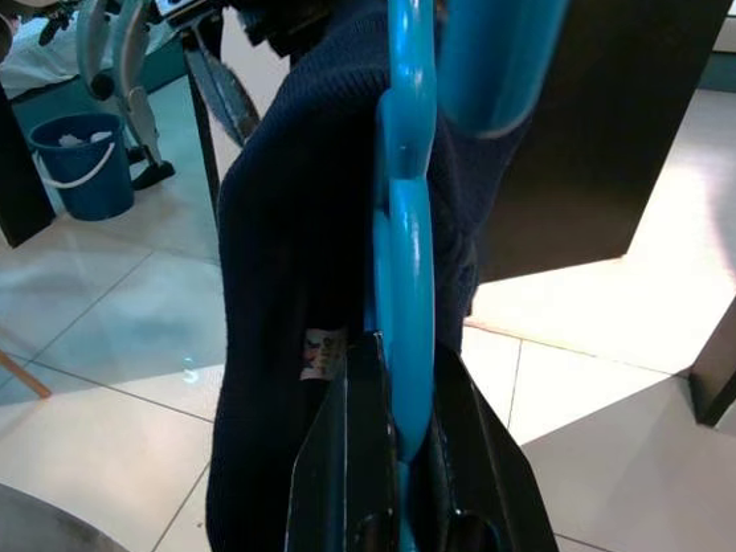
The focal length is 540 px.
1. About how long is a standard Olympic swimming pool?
50 metres
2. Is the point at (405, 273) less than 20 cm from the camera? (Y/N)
Y.
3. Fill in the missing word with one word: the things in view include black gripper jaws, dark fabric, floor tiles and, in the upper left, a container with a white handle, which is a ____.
Bucket
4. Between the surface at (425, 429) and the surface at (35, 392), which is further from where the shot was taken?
The surface at (35, 392).
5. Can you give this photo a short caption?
A gripper holds a blue hanger-like object with dark cloth draped around it above a tiled floor.
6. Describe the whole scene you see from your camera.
Your black gripper jaws are closed on a glossy blue piece, with dark navy knitted fabric hanging around it. Below is a floor of pale tiles, partly lit by bright light. A blue bucket with a white handle stands in the upper left, and there are dark panels on the right.
